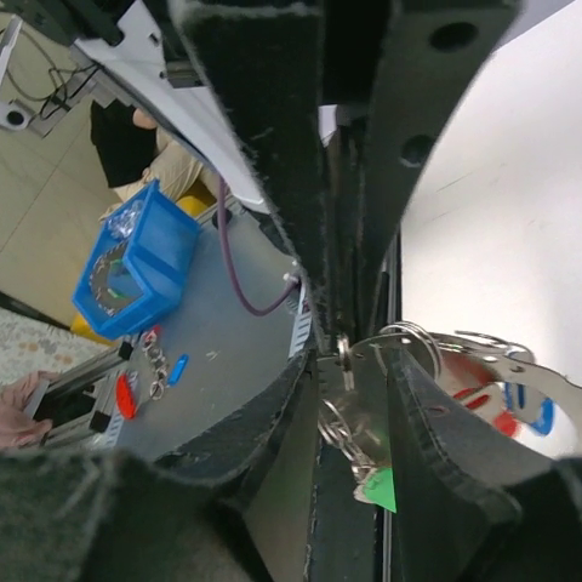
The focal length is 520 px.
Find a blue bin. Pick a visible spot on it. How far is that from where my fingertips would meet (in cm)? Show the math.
Where the fingertips would meet: at (352, 358), depth ≈ 14.9 cm
Blue bin: at (165, 233), depth ≈ 88.2 cm
Ahead = object depth - fingertip depth = 88.2 - 14.9 = 73.3 cm
Right of the fingertips ≈ -32.3 cm
Down from the fingertips ≈ -12.3 cm
Straight-line distance = √(ahead² + right² + down²) = √(73.3² + (-32.3)² + (-12.3)²) = 81.0 cm
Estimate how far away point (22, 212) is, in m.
2.528
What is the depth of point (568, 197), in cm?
45.2
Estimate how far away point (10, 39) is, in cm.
66.5
